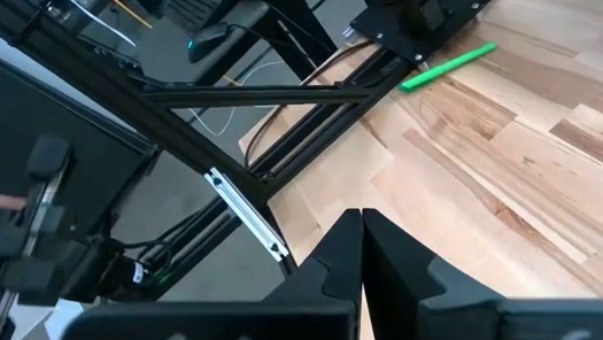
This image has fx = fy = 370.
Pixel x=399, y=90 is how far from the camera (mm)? 540 millimetres
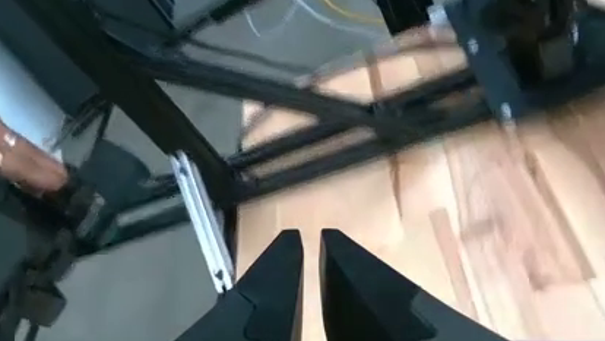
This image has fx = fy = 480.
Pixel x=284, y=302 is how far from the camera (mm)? 70 millimetres
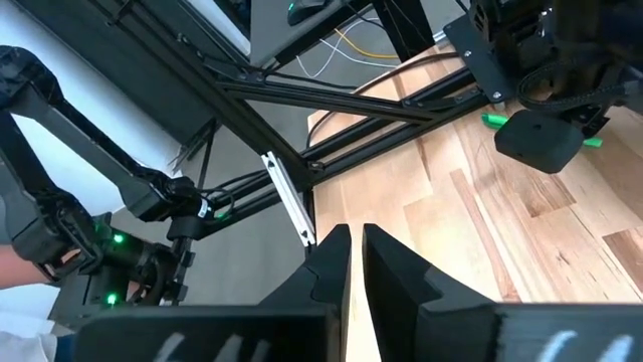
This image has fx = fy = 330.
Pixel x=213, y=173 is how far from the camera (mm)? 2551 millimetres
